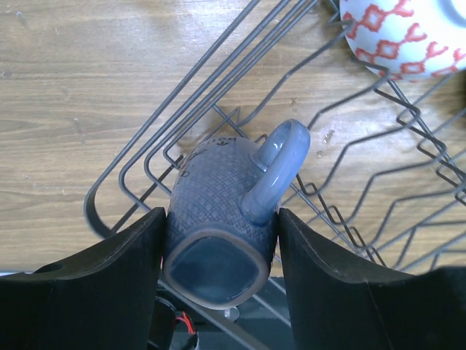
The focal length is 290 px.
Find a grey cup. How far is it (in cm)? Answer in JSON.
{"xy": [215, 192], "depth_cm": 12.8}
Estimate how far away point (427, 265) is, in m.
0.31
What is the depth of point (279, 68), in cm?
22.9
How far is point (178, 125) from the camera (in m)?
0.24
